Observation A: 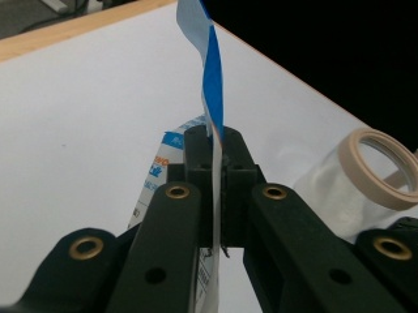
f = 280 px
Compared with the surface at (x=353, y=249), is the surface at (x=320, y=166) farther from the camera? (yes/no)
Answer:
yes
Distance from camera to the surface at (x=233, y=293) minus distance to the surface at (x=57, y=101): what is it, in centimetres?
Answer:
approximately -5.3 centimeters
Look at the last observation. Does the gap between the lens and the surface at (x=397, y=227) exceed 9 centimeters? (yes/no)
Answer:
yes
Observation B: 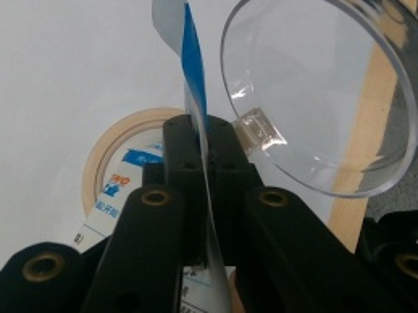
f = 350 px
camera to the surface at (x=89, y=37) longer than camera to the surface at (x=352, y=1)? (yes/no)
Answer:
yes
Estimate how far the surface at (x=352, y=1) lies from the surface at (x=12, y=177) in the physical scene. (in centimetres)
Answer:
approximately 23.9 centimeters
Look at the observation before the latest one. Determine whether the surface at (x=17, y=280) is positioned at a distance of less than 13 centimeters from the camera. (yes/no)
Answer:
no
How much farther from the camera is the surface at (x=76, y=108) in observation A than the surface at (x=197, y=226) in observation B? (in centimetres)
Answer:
20.0 centimeters
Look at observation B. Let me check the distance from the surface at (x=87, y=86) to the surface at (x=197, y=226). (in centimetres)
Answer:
approximately 20.3 centimeters
